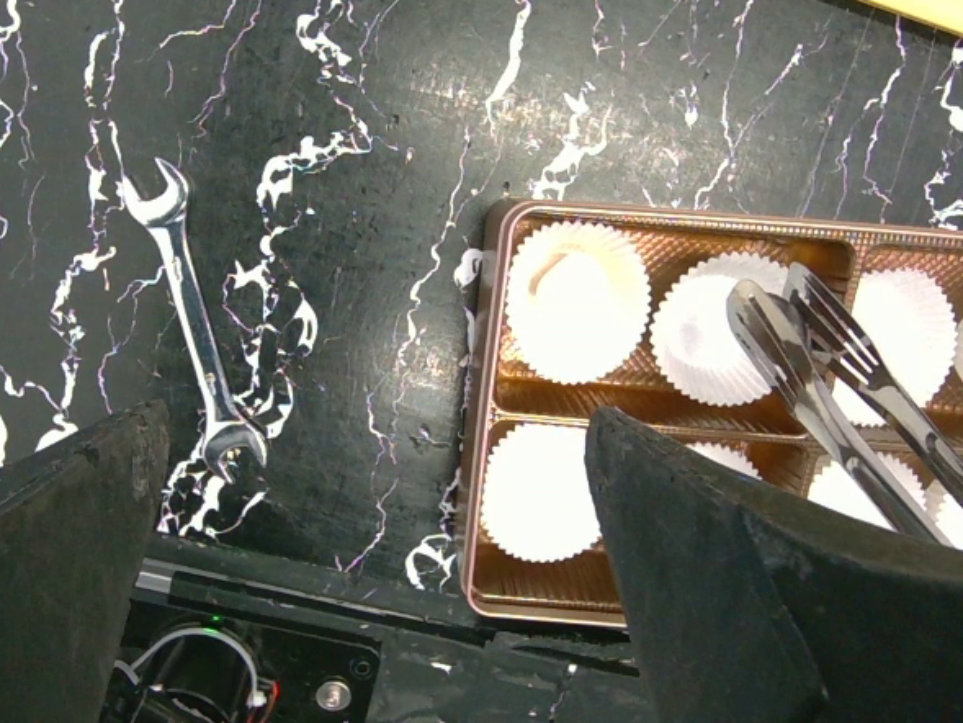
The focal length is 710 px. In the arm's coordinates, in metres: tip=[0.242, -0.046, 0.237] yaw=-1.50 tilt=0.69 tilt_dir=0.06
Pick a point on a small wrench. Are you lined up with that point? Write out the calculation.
Small wrench: pixel (195, 339)
Going straight down, the gripper lands at: (377, 290)
Offset right in the image: about -0.096 m
Offset up in the image: about -0.026 m
Image right, in the arm's axes = (cos(yaw), sin(yaw)) = (cos(-1.50), sin(-1.50)) = (0.071, -0.997)
Image up, in the arm's axes = (-sin(yaw), cos(yaw)) = (0.997, 0.071)
Move = offset right * image right + offset up * image up = -0.096 * (0.071, -0.997) + (-0.026) * (0.997, 0.071) = (-0.033, 0.094) m
Target = tip + move = (0.242, -0.046) + (-0.033, 0.094) = (0.209, 0.048) m
Distance to move = sqrt((-0.033)^2 + 0.094^2) = 0.100 m
Lined up (within 0.02 m)? 0.100 >= 0.02, so no
